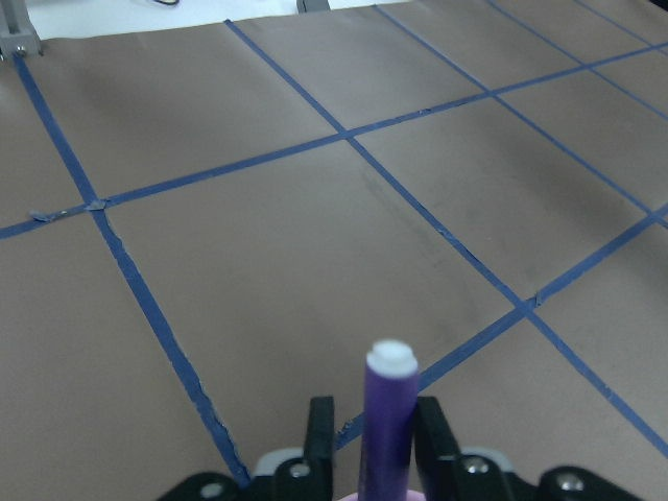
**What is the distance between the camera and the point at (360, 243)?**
39.5 cm

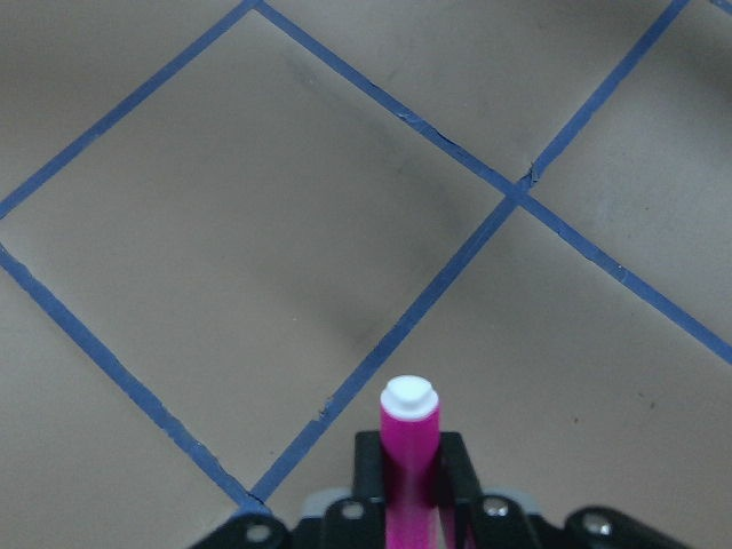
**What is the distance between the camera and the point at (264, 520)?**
10.8 cm

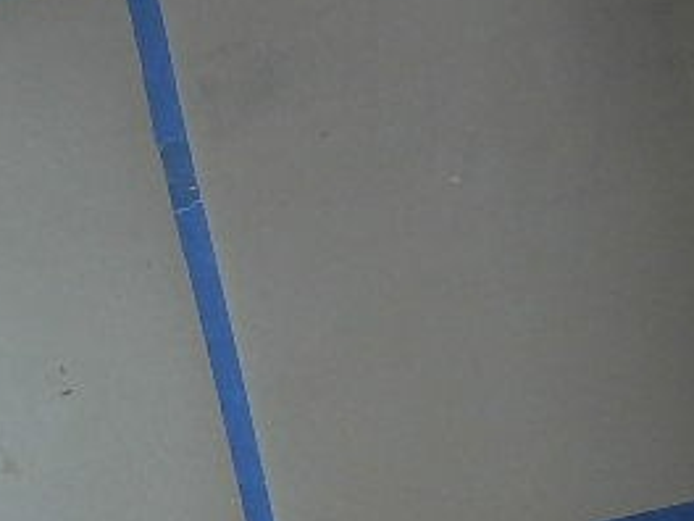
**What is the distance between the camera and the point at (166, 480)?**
43.4 cm

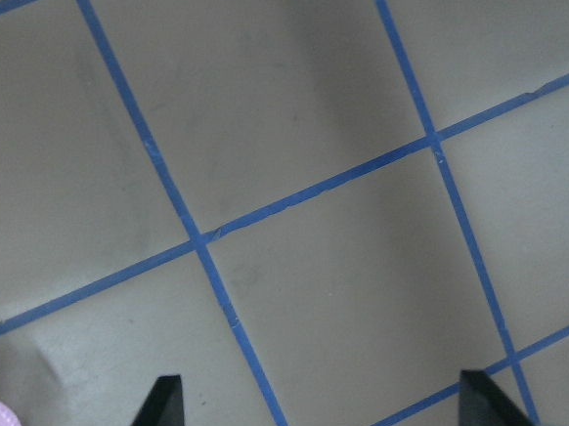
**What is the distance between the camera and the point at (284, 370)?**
42.3 cm

